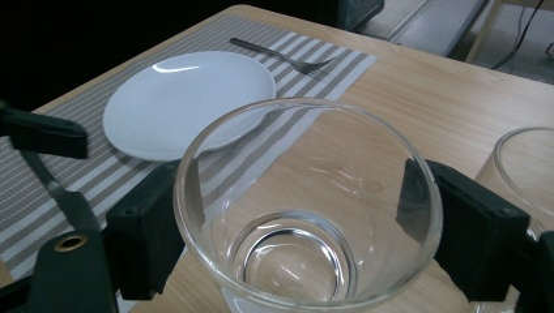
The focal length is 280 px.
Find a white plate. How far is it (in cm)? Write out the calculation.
Location: (192, 88)
Edge pixels: (113, 144), (248, 57)
Size in pixels = √((248 − 113)² + (144 − 57)²) = 161 px
Actual size ≈ 19.8 cm
Depth = focal length × actual size ÷ size in pixels = 280 × 19.8 ÷ 161 = 34.4 cm
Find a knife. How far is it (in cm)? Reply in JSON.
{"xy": [72, 202], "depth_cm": 26.1}
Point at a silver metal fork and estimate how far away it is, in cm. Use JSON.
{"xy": [306, 68], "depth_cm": 38.5}
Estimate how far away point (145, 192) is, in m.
0.073
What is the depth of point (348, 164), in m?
0.124
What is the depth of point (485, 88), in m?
0.335
